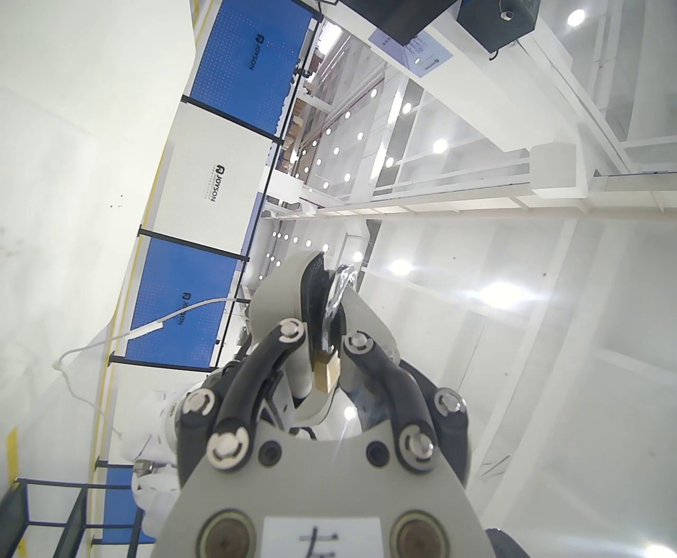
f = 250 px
Along the viewing direction, how far away is the spot at (516,297)?
A: 5.3 m
B: 10.3 m
C: 2.7 m
D: 1.4 m
Answer: A
how much further is the spot at (536,393) than the spot at (109,368) from the cam
A: 3.7 m
B: 8.1 m
C: 1.7 m
D: 17.6 m
Answer: C
Am I right that the spot at (305,115) is closer to the camera than the spot at (222,126), or not?
A: No
B: Yes
Answer: A
Give the depth of the spot at (315,33) relative to the camera.
A: 2.6 m
B: 1.6 m
Answer: A
